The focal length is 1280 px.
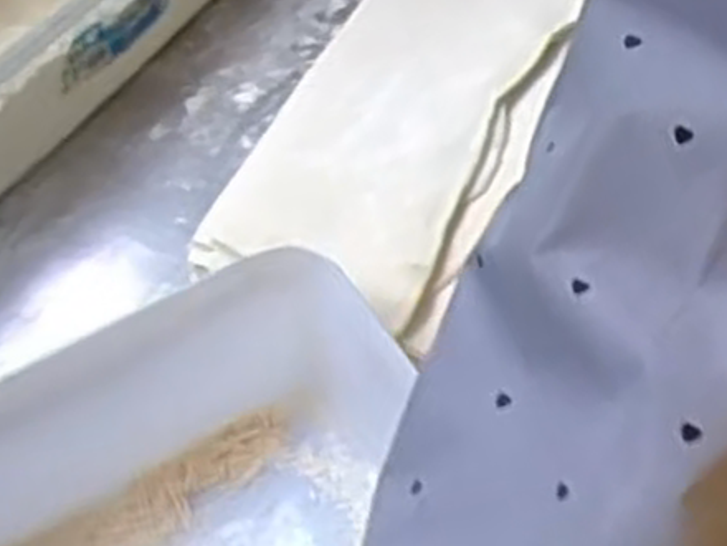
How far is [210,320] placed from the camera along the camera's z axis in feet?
1.69

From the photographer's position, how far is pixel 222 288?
0.51 metres

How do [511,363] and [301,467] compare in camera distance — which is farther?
[301,467]

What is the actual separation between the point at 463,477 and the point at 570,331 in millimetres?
47

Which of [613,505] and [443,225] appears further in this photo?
[443,225]

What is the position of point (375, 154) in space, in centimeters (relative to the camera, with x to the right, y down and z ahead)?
(0.6, -5.6, 60.3)

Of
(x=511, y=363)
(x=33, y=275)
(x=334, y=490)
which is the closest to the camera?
(x=511, y=363)

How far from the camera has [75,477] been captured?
1.752 feet

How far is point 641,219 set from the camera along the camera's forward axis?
297 millimetres

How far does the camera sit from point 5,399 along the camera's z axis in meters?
0.48

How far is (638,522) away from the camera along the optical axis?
0.28m

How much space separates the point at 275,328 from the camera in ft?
1.75

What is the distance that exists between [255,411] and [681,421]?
0.30m

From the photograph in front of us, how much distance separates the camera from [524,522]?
0.984 feet

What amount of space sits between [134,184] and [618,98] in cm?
40.4

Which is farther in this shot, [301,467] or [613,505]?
[301,467]

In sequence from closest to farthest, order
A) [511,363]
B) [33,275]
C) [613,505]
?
1. [613,505]
2. [511,363]
3. [33,275]

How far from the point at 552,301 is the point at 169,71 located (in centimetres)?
44.6

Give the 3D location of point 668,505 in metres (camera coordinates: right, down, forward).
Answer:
(0.064, 0.049, 0.279)

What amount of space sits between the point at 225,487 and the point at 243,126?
0.707ft

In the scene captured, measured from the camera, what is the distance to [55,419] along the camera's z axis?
0.50m

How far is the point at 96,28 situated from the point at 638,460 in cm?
45.0

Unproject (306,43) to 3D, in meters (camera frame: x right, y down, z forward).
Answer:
(-0.033, -0.131, 0.727)
